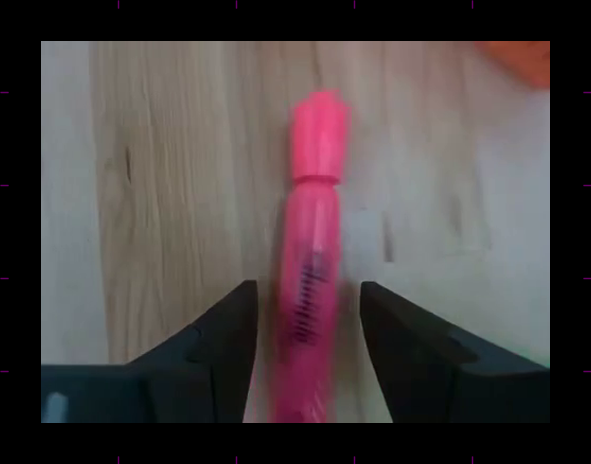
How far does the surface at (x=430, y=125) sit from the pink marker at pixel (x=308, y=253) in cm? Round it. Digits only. 7
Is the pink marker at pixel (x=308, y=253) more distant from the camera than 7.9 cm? Yes.
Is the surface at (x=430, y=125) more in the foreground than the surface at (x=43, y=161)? No.
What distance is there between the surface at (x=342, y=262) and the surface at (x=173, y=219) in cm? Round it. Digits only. 6
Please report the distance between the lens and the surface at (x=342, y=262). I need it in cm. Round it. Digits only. 12
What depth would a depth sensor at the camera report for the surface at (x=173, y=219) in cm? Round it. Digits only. 11
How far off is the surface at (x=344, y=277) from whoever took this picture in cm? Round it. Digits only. 12
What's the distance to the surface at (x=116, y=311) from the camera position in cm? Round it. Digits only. 10
